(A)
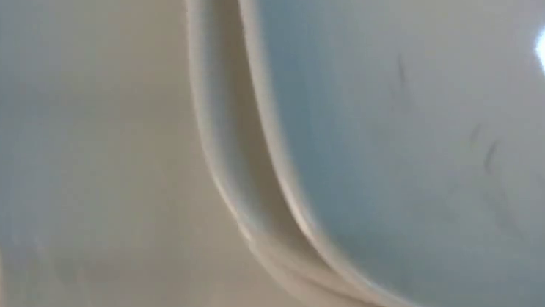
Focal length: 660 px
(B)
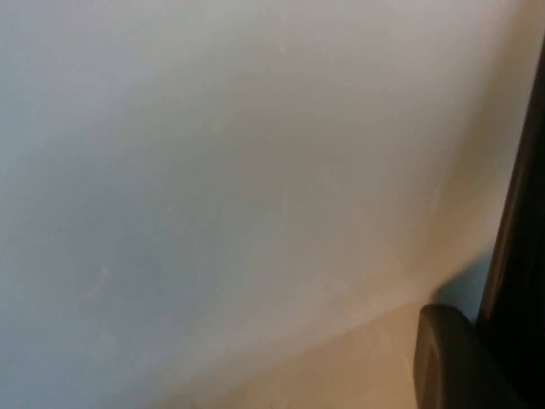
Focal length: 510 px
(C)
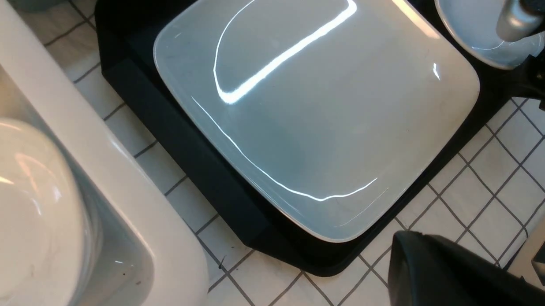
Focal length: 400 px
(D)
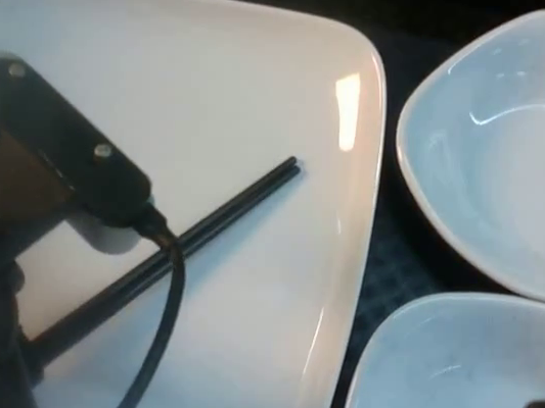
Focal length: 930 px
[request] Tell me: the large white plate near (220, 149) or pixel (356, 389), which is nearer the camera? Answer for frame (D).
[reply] Pixel (356, 389).
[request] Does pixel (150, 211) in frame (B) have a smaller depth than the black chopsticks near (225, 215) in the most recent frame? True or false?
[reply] True.
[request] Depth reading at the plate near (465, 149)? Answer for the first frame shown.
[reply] 143 mm.
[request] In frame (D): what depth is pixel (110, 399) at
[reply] 396 mm.
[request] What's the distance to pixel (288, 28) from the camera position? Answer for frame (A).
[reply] 142 mm.
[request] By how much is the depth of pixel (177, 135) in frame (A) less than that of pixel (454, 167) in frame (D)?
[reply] 270 mm.
